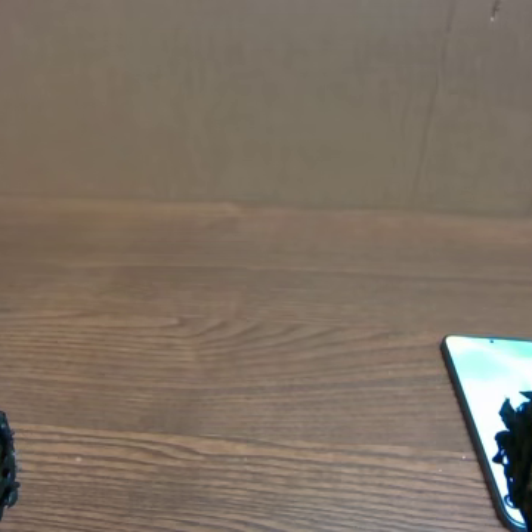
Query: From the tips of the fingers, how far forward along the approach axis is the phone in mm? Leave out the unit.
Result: 209
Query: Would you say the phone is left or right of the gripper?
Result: right
